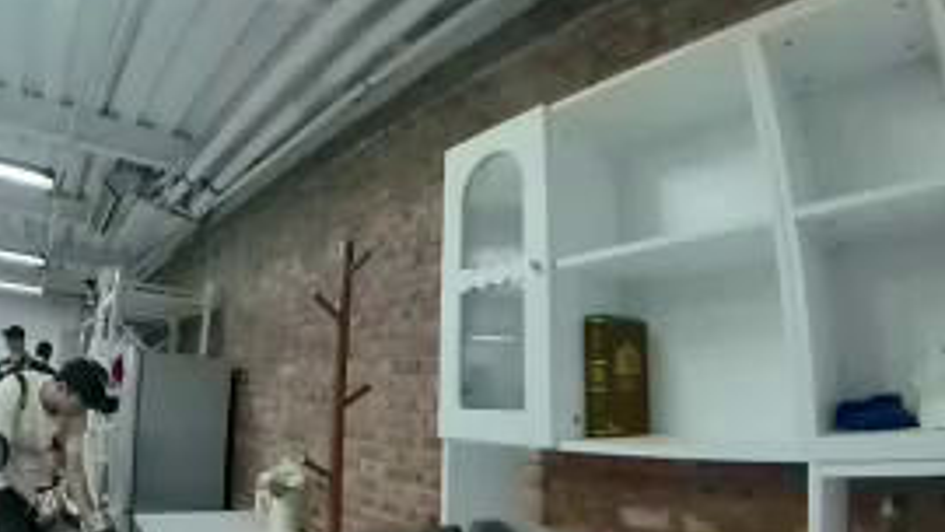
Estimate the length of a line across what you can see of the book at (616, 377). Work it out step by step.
True span ≈ 22.8 cm
Endpoints: (616, 316), (616, 439)
Span in pixels = 439 - 316 = 123 px
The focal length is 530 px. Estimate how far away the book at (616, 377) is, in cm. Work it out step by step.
Distance = focal length × true span / span in pixels = 530 × 22.8 / 123 = 98.2 cm
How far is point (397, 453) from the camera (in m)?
1.683
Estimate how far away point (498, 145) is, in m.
1.092
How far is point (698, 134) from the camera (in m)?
1.014
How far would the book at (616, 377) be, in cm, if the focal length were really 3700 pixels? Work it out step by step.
Distance = focal length × true span / span in pixels = 3700 × 22.8 / 123 = 685.9 cm
